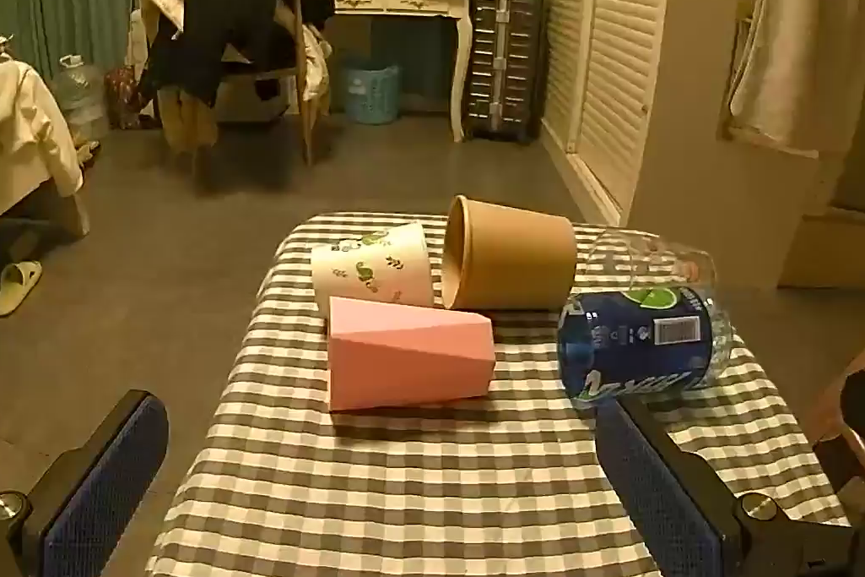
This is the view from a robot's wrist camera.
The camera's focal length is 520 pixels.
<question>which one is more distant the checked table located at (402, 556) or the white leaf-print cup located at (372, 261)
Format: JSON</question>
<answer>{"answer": "white leaf-print cup"}</answer>
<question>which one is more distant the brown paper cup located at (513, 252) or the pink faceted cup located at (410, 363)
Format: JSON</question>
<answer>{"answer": "brown paper cup"}</answer>
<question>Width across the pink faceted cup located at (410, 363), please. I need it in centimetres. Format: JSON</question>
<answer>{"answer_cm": 6.0}</answer>
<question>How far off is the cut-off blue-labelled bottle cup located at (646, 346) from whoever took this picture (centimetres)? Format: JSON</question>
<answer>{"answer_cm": 28.2}</answer>
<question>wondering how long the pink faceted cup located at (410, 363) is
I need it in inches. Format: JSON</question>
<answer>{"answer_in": 3.8}</answer>
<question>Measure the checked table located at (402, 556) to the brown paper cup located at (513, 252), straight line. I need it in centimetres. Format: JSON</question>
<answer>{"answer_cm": 21.8}</answer>
